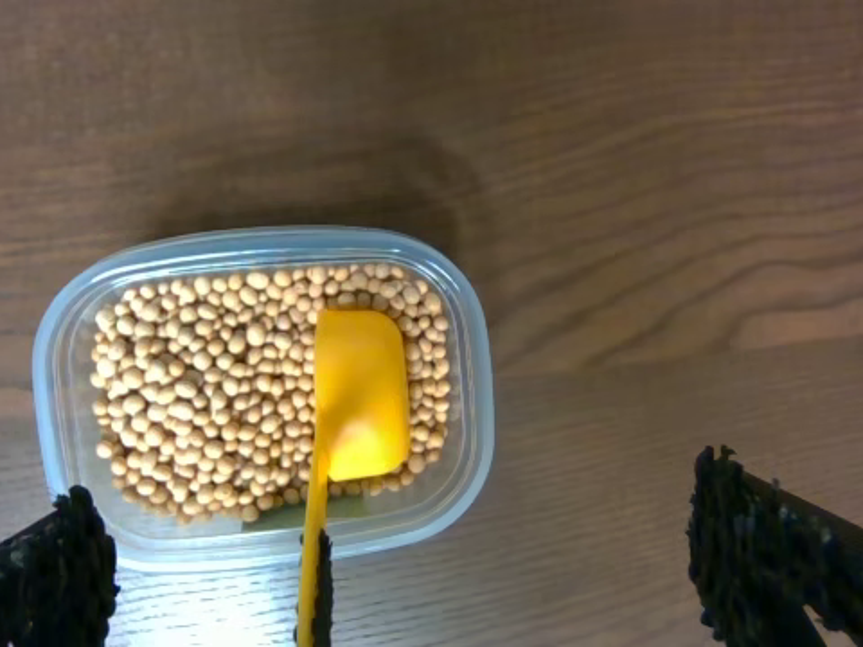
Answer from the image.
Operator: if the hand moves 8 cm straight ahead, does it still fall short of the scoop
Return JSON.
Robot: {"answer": true}
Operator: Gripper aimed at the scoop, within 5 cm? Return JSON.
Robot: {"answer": true}
